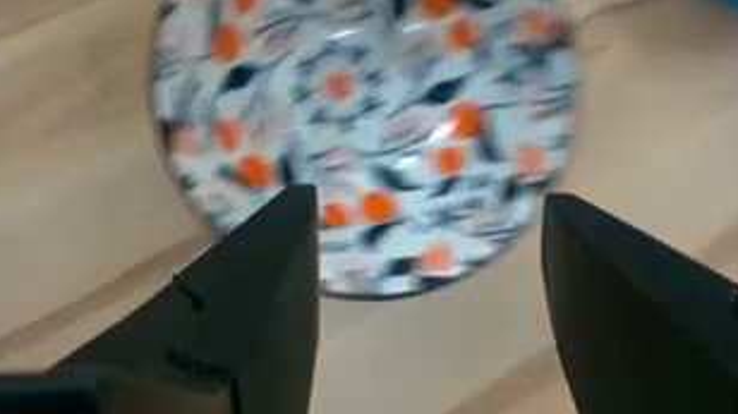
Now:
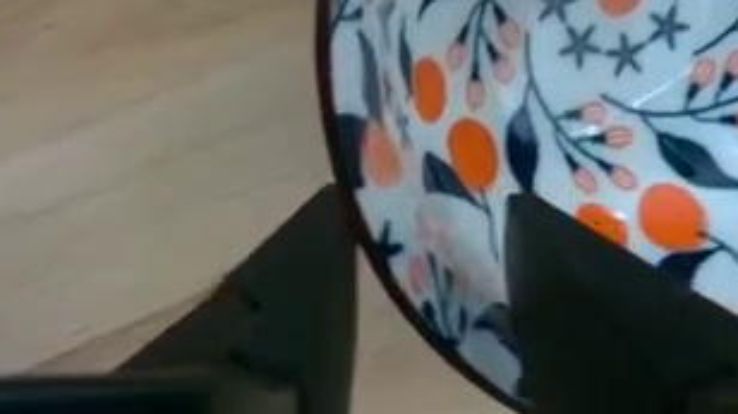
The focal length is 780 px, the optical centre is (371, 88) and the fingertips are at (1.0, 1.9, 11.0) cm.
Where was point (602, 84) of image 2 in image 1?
[337, 139]
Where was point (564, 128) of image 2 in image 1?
[316, 163]
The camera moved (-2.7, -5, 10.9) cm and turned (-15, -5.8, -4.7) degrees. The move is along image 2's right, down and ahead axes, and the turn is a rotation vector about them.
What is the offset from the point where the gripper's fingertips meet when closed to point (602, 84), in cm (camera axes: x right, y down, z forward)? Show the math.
Same point in image 1: (337, 139)
Lens distortion: small
Without the rotation = (337, 139) rotated by (15, 5.8, 4.7) degrees = (421, -67)
Shift in x = 421 − 602 = -181 px
Pixels from centre = 421 − 371 = 50 px
Depth = (focal length × move right − pixels from centre × move ahead) ÷ shift = (780 × (-2.7) − 50 × 10.9) ÷ (-181) = (-2106 − 545) ÷ (-181) = -2651 ÷ (-181) = 14.6 cm
Right of the camera = (x − centre x) × depth ÷ focal length = (602 − 371) × 14.6 ÷ 780 = 4.3 cm
Down from the camera = (y − centre y) × depth ÷ focal length = (84 − 88) × 14.6 ÷ 780 = -0.1 cm
Offset = (right, down, depth) − fingertips = (4.3, -0.1, 14.6) − (1.0, 1.9, 11.0) = (3.3, -2.0, 3.6) cm
If I closed now, would that point be between the fingertips? no
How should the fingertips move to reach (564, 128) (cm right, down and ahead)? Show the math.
Same point in image 1: (316, 163)
Lens distortion: small
Without the rotation = (316, 163) rotated by (15, 5.8, 4.7) degrees = (398, -44)
Shift in y = -44 − 128 = -172 px
Pixels from centre = -44 − 88 = -132 px
Depth = (focal length × move down − pixels from centre × move ahead) ÷ shift = (780 × (-5) − (-132) × 10.9) ÷ (-172) = (-3900 − (-1438.8)) ÷ (-172) = -2461.2 ÷ (-172) = 14.3 cm
Right of the camera = (x − centre x) × depth ÷ focal length = (564 − 371) × 14.3 ÷ 780 = 3.5 cm
Down from the camera = (y − centre y) × depth ÷ focal length = (128 − 88) × 14.3 ÷ 780 = 0.7 cm
Offset = (right, down, depth) − fingertips = (3.5, 0.7, 14.3) − (1.0, 1.9, 11.0) = (2.5, -1.2, 3.3) cm
If I closed now, would that point be between the fingertips? no
